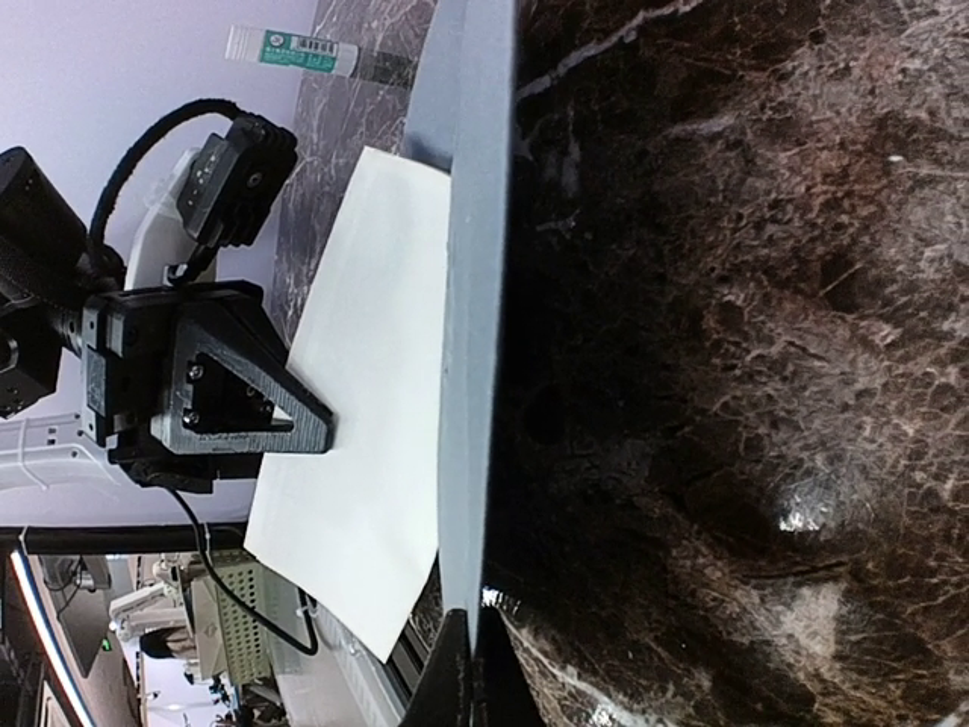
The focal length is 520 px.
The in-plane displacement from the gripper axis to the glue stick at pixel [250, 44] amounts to 143 mm left and 156 mm up.
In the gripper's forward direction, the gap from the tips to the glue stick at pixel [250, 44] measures 269 mm.
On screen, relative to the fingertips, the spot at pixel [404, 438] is higher.
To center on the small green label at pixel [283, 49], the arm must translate left.
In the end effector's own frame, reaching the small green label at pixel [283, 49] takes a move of 123 mm left, 151 mm up and 278 mm forward.
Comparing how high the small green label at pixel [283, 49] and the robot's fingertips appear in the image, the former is higher.
